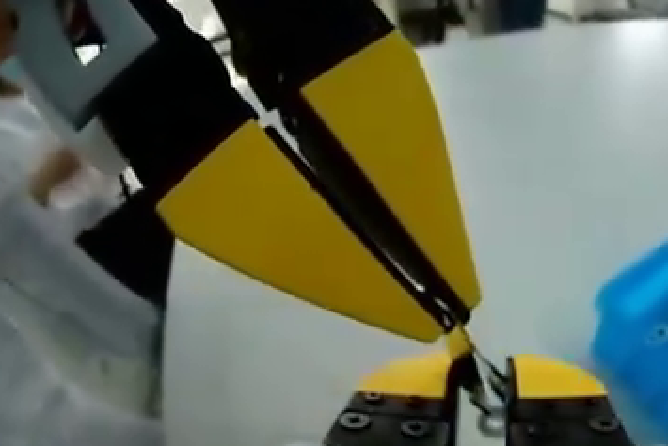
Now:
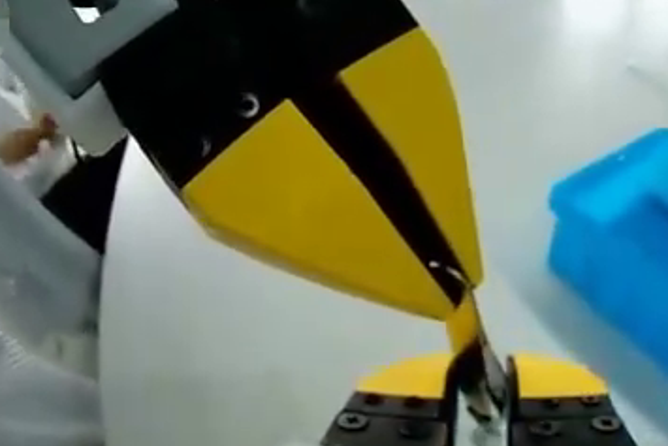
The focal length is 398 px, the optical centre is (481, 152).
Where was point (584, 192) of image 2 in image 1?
[631, 291]
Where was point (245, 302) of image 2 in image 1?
[300, 376]
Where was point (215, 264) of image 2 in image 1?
[270, 336]
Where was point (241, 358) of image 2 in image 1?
[297, 429]
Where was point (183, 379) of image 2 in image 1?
[241, 442]
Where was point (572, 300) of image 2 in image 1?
[609, 386]
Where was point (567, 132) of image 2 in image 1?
[615, 204]
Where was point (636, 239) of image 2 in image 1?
out of view
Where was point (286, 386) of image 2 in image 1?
out of view
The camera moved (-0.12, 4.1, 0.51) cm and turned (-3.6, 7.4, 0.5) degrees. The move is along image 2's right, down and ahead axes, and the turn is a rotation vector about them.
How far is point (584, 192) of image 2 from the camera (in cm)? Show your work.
Match in image 1: (631, 291)
Lens distortion: too large to triangulate
Depth by eye ≈ 21.9 cm
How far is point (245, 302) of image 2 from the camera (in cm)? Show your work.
Match in image 1: (300, 376)
Lens distortion: too large to triangulate
Depth by eye ≈ 18.3 cm
